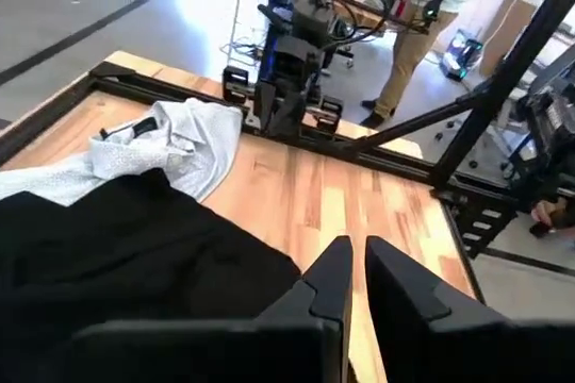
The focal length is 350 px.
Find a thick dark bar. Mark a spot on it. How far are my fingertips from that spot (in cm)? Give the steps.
Where the fingertips would meet: pixel (361, 254), depth ≈ 11.0 cm
Thick dark bar: pixel (423, 121), depth ≈ 69.2 cm
Ahead = object depth − fingertip depth = 69.2 − 11.0 = 58.2 cm
Right of the fingertips ≈ 17.9 cm
Down from the fingertips ≈ -16.5 cm
Straight-line distance = √(ahead² + right² + down²) = √(58.2² + 17.9² + (-16.5)²) = 63.1 cm
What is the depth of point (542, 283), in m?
2.079
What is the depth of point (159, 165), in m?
0.477
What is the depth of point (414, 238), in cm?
64.5
